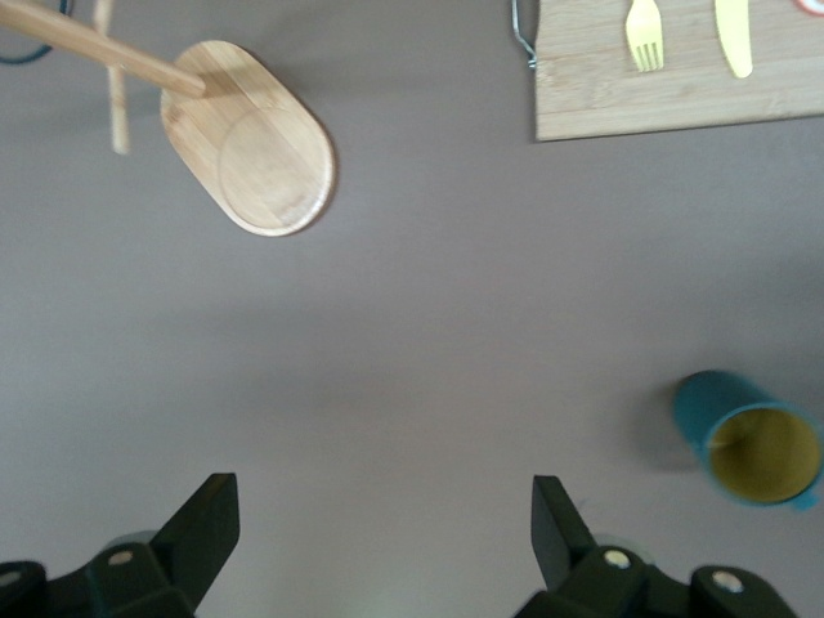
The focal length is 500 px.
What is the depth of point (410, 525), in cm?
54.9
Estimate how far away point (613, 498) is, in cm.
49.3
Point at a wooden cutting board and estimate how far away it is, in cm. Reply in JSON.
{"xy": [590, 90], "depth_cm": 42.3}
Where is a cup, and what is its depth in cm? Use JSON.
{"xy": [760, 444], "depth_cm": 42.7}
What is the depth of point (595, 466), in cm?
49.2
